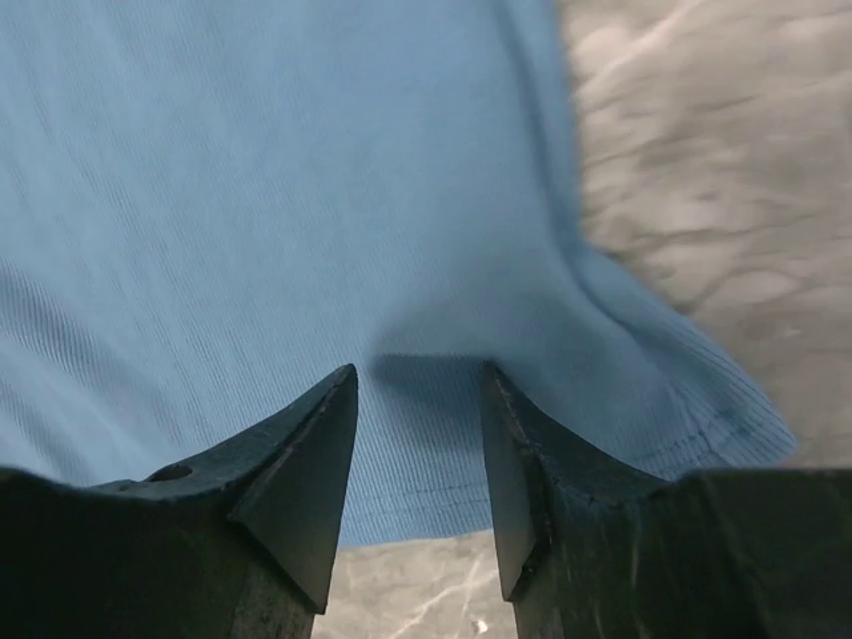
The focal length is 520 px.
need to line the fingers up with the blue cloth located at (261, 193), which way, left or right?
Relative to the end effector, the blue cloth located at (261, 193) falls on the left.
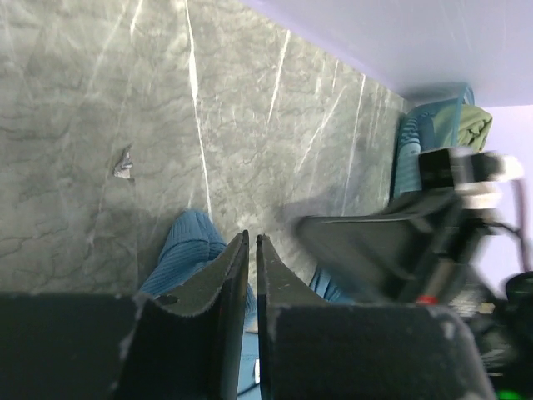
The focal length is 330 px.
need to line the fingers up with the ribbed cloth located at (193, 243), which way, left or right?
Relative to the end effector, the ribbed cloth located at (193, 243) falls on the left.
